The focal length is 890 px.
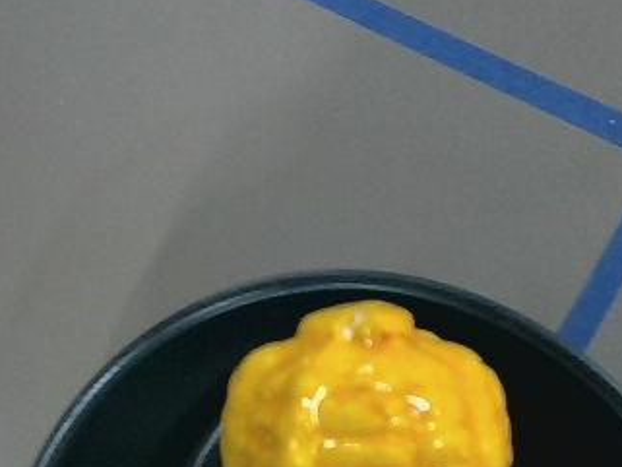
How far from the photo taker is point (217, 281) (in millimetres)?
311

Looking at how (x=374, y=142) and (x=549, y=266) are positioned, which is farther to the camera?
(x=374, y=142)

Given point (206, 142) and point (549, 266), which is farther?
point (206, 142)

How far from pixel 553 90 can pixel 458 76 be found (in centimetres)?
3.1

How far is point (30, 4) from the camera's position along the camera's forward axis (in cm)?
35.1

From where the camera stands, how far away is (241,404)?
8.03 inches

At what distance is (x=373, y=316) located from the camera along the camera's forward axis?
0.203 meters

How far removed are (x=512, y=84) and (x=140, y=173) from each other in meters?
0.134

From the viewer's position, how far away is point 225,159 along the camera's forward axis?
0.319m

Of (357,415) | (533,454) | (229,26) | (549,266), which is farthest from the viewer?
(229,26)

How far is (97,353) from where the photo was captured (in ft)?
1.039

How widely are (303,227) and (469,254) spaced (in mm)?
57

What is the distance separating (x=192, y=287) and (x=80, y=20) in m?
0.114

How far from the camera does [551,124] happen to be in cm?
29.4

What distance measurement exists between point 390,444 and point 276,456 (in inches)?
0.98

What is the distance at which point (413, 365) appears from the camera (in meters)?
0.196

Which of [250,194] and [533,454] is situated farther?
[250,194]

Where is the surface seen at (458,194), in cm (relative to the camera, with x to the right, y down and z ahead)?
(4.8, -1.3, 29.7)

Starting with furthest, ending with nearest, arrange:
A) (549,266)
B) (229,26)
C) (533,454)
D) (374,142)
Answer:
(229,26) → (374,142) → (549,266) → (533,454)

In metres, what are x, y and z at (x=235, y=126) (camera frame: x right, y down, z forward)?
(-0.027, -0.038, 0.321)

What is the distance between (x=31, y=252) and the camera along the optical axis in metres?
0.331

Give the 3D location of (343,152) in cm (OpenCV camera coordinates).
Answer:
(1.1, -2.8, 30.9)

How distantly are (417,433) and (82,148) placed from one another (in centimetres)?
19.6
